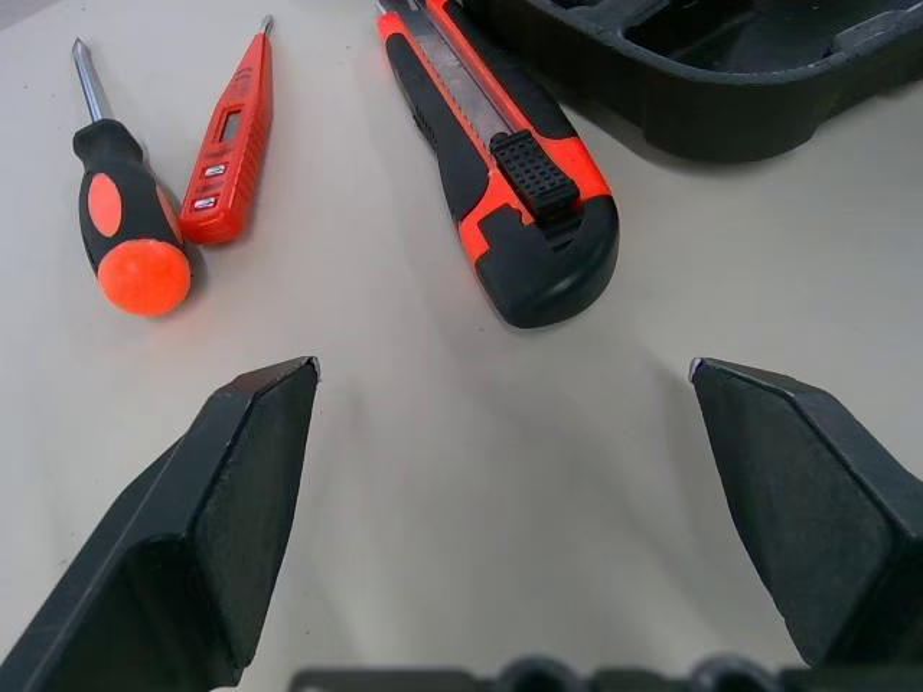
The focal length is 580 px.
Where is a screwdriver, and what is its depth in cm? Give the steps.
Location: (225, 173)
Edge pixels: (209, 122), (267, 139)
Size in the image = sqrt((267 - 209)**2 + (139 - 122)**2) = 60 px
Physical size ~ 1.8 cm
Depth = focal length * physical size / size in the image = 580 * 1.8 / 60 = 17.4 cm
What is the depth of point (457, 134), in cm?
14.9
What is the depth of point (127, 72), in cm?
20.8
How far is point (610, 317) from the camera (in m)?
0.124
